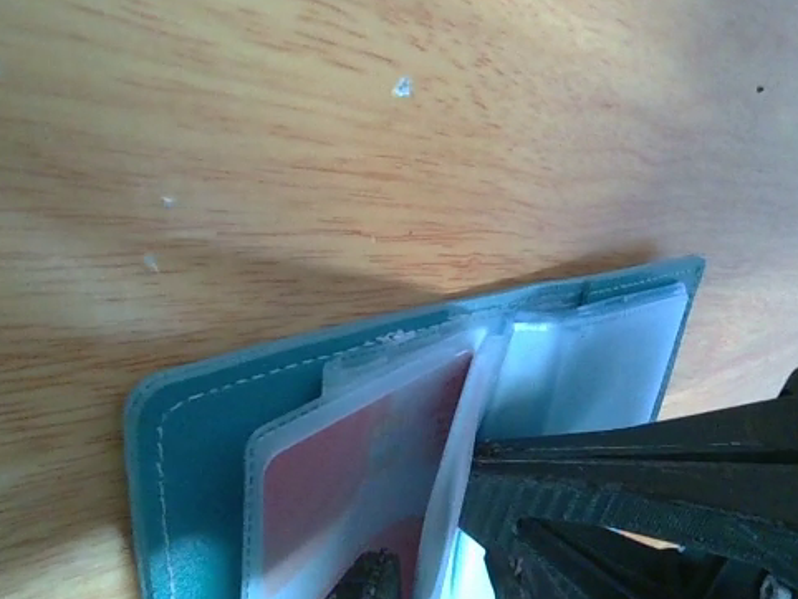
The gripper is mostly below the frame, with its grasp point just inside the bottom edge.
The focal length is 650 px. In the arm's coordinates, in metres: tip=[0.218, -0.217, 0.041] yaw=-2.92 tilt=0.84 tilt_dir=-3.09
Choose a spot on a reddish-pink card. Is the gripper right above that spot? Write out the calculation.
Reddish-pink card: at (333, 464)
Where the gripper would land: (346, 507)
Offset right in the picture ≈ -0.001 m
Offset up in the picture ≈ 0.010 m
Picture right, in the arm's axes = (cos(yaw), sin(yaw)) = (cos(-2.92), sin(-2.92)) = (-0.976, -0.220)
Picture up, in the arm's axes = (-sin(yaw), cos(yaw)) = (0.220, -0.976)
Move = offset right * picture right + offset up * picture up = -0.001 * (-0.976, -0.220) + 0.010 * (0.220, -0.976) = (0.003, -0.010) m
New position = tip + move = (0.218, -0.217) + (0.003, -0.010) = (0.221, -0.227) m
Distance to move = sqrt(0.003^2 + (-0.010)^2) = 0.010 m
Lined up (within 0.02 m)? 0.010 < 0.02, so yes
